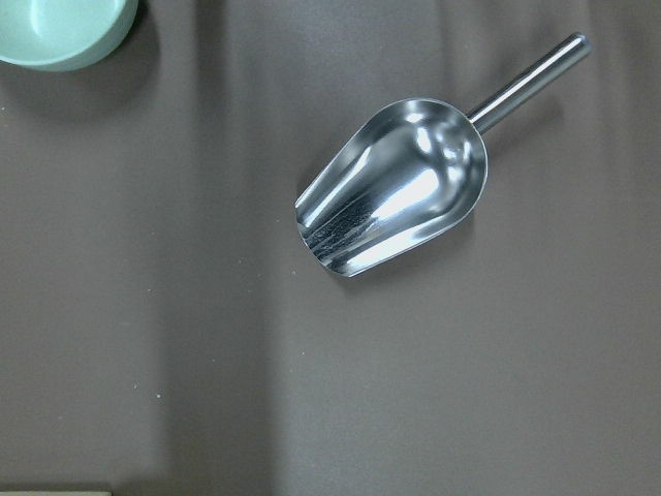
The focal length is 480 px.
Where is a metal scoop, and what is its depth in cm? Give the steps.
Position in the image: (407, 178)
Endpoints: (403, 100), (484, 181)
Size in pixels = sqrt((484 - 403)^2 + (181 - 100)^2) = 115 px
Actual size ≈ 8.2 cm
Distance from the camera = focal length * actual size / size in pixels = 480 * 8.2 / 115 = 34.2 cm
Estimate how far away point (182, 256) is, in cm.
37.5
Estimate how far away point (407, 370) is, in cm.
36.9
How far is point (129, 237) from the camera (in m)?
0.376
